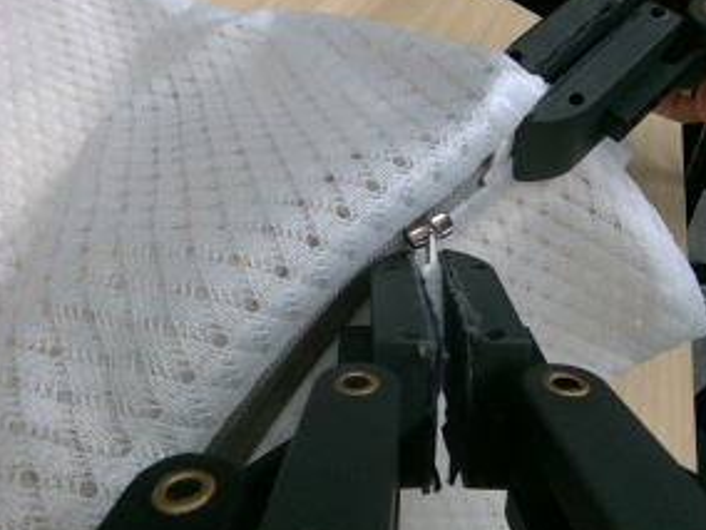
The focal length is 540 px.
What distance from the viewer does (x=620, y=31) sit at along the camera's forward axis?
0.119 metres

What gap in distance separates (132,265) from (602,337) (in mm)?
127

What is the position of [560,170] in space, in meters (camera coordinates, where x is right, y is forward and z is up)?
(0.050, 0.127, 0.023)

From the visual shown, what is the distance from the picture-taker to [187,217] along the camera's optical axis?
129 millimetres

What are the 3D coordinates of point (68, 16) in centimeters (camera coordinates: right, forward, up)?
(-10.5, 20.3, 9.2)

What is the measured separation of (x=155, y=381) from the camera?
10.5cm

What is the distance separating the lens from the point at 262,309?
0.343 ft

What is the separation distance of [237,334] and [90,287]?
0.043m

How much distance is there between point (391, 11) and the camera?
28.2cm

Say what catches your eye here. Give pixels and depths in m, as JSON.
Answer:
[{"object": "small metal slider", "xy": [428, 227], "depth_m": 0.104}]

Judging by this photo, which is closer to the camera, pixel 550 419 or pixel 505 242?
pixel 550 419

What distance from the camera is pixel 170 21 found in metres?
0.218

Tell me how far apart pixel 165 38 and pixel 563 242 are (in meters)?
0.165

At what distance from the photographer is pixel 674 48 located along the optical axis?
122 mm

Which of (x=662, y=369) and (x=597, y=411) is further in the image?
(x=662, y=369)

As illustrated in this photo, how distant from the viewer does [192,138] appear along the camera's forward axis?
0.507 ft

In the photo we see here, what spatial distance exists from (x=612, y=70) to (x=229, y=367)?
3.92 inches
